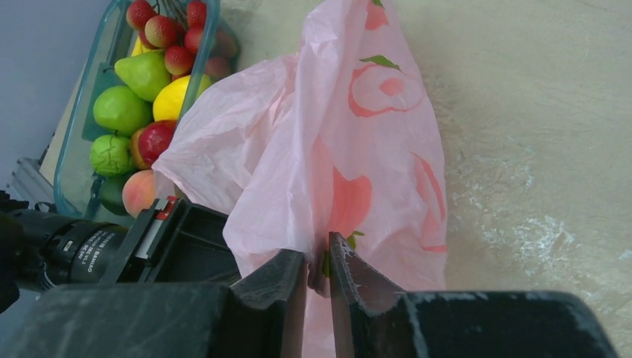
**how far is the yellow fruit @ (168,104) away from the gripper tips
[a] 197.2 cm
[b] 38.0 cm
[c] 113.9 cm
[d] 65.8 cm**
b

**Which way, and how far, should the hand shift sideways to be centered on the plastic bag @ (303,152)?**
0.6 cm left

**Tell me how far into the scene the plastic bag @ (303,152) sits, measured from the camera.
[a] 13.9 cm
[b] 21.3 cm**
a

